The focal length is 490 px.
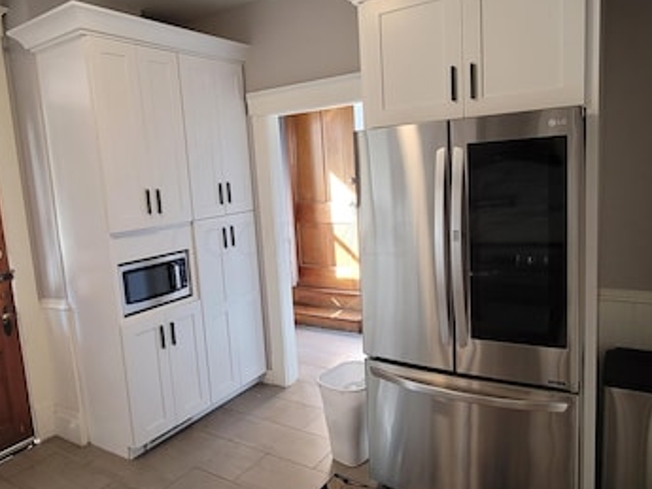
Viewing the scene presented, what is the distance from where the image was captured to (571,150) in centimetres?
190

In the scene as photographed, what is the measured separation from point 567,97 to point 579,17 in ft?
0.93

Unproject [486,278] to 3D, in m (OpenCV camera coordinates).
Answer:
(0.66, 0.14, 2.11)

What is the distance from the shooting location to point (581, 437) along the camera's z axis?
2.07 meters

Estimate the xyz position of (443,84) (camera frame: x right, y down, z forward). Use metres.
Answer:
(0.49, -0.69, 2.16)

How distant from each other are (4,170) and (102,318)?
42.6 inches

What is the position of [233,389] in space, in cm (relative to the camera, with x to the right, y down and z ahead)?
(-68, 104, 353)

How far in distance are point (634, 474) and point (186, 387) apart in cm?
240

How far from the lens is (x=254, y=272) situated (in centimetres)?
368

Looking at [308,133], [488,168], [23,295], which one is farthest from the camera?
[308,133]

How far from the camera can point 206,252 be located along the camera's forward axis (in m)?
3.29

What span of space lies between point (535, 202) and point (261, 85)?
7.09 ft

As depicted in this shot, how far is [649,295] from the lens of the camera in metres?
2.47

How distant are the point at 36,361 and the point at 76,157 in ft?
4.44

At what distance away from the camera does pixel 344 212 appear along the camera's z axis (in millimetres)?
5183

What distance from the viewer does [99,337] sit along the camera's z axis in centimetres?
282

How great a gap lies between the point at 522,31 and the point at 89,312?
2632mm

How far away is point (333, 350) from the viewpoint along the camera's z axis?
461cm

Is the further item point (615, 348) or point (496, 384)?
point (615, 348)

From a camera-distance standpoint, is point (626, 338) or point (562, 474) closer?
point (562, 474)

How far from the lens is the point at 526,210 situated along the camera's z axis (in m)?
2.01

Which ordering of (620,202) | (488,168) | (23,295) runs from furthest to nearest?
(23,295), (620,202), (488,168)

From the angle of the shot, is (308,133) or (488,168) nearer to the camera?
(488,168)
